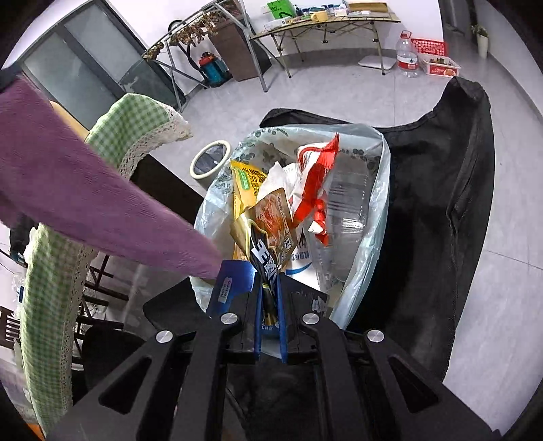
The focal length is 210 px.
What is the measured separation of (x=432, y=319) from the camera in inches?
6.24

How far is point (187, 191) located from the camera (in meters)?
0.442

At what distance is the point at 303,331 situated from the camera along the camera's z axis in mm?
73

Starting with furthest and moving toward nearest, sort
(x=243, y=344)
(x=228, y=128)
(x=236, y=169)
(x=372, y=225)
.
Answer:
(x=228, y=128) > (x=236, y=169) > (x=372, y=225) > (x=243, y=344)

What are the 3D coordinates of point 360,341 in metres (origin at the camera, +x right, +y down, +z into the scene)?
(0.035, 0.045, 0.067)

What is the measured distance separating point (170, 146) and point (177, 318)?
1881mm

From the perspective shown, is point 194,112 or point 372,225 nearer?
point 372,225

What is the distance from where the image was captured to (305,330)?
0.237ft

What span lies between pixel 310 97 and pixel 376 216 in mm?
1368

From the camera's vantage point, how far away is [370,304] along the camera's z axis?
0.216 metres

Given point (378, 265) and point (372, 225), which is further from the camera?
point (378, 265)

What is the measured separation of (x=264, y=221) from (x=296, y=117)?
34.5cm

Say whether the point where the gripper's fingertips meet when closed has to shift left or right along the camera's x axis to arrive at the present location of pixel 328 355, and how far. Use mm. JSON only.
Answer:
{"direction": "right", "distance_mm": 17}

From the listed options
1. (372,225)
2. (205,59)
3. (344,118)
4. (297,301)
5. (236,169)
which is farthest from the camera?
(205,59)

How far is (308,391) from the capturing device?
0.700 ft

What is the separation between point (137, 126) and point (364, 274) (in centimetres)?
38.3

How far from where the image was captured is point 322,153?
0.167m

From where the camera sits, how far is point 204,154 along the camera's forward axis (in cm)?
90.0

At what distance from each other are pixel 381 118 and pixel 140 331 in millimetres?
1830

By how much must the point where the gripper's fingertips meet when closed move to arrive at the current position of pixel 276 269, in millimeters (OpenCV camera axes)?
(2, -11, -10)

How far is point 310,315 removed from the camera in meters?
0.078

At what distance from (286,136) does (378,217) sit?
16.4 cm

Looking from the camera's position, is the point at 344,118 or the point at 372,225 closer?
the point at 372,225

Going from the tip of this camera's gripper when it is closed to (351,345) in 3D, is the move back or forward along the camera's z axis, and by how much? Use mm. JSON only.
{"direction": "back", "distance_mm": 64}

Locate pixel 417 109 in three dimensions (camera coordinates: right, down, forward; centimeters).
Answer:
(84.9, -66.5, 84.7)

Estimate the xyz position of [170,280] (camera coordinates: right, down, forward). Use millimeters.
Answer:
(-537, 298, 1009)

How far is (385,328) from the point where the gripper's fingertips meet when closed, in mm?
167
